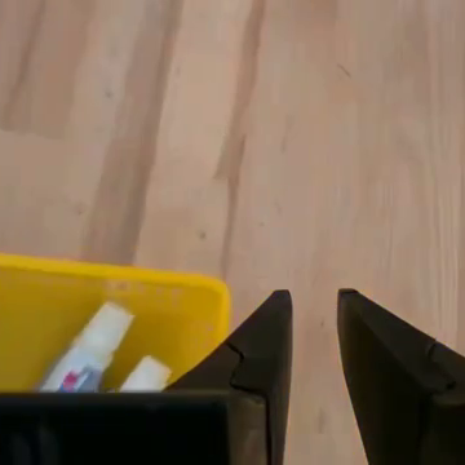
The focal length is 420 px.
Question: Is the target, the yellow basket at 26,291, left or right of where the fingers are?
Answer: left

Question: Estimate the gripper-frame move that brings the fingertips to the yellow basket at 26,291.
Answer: left by 4.5 inches, down by 1.1 inches, forward by 2.4 inches

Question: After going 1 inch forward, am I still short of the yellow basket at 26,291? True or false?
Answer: true

